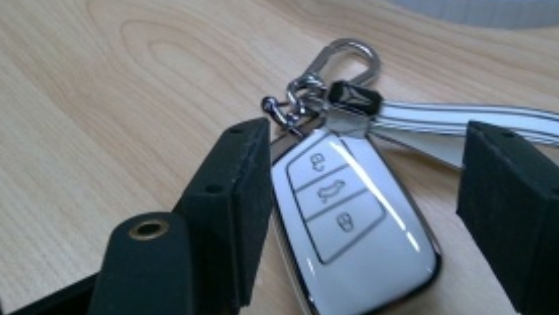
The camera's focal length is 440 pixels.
Width-wise, the key fob comes in at 4 centimeters.
Lengthwise, the key fob comes in at around 6 centimeters.
